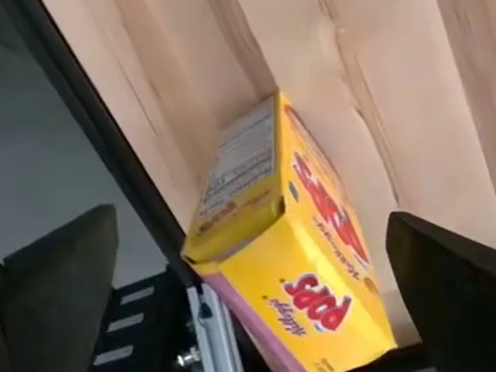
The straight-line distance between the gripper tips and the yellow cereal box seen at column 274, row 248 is 2.5 cm.
